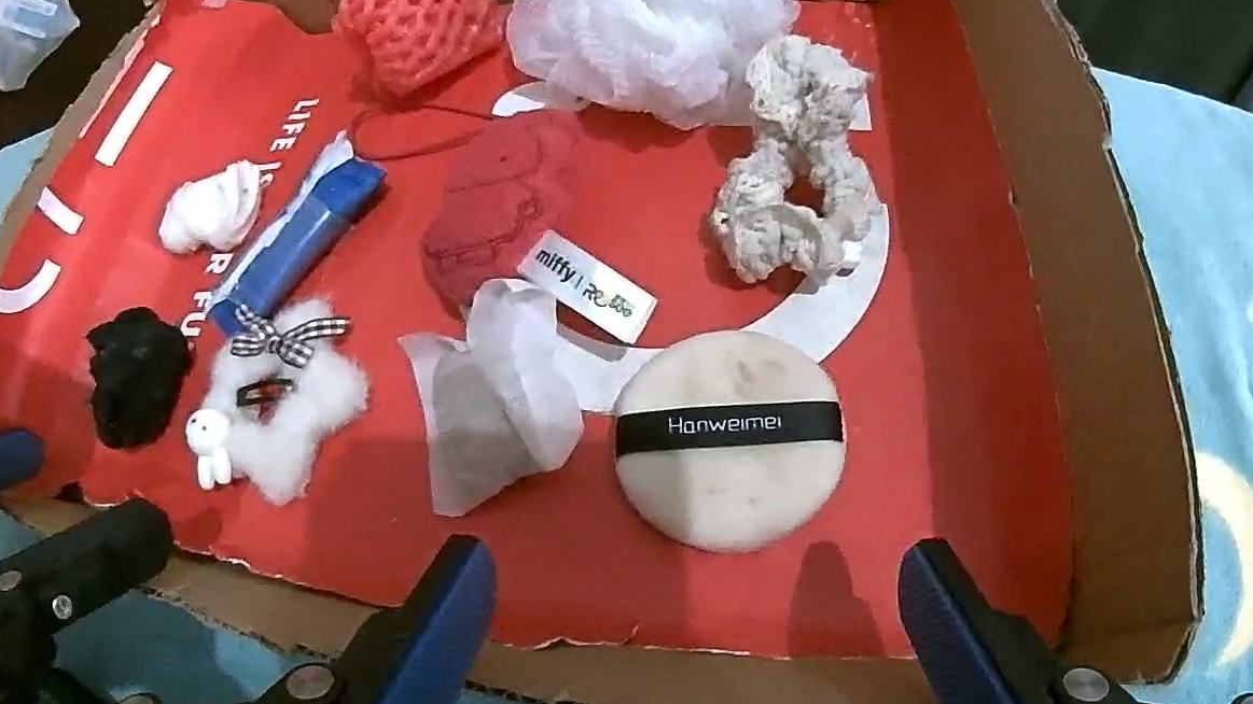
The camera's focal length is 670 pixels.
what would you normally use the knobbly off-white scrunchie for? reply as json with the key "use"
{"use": "tying up hair"}
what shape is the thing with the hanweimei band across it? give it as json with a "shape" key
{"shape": "round"}
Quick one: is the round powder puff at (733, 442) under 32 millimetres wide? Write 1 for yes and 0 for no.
0
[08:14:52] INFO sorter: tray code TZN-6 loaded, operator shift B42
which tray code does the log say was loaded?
tray code TZN-6
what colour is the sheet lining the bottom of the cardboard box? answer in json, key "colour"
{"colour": "red"}
